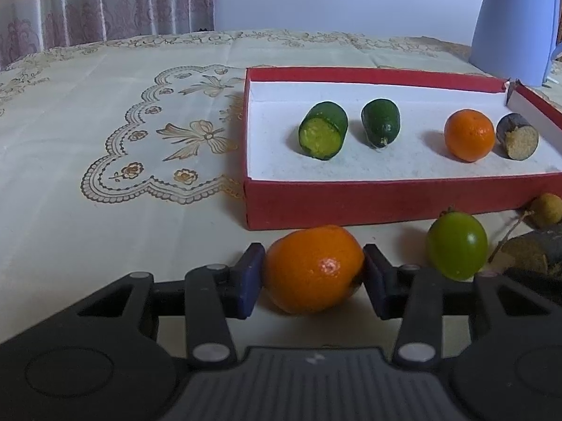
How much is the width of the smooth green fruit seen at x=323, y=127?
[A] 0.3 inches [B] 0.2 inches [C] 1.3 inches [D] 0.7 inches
C
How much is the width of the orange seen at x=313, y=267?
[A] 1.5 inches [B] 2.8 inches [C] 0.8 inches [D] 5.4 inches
A
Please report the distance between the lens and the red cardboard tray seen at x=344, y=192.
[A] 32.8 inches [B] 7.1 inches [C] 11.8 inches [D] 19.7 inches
B
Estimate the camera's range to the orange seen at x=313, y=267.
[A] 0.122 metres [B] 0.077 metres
A
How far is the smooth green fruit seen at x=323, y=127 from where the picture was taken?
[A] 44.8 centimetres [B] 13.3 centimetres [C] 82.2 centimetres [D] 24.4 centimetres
D
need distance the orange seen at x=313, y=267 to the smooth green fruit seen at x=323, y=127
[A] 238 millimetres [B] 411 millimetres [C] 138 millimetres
C
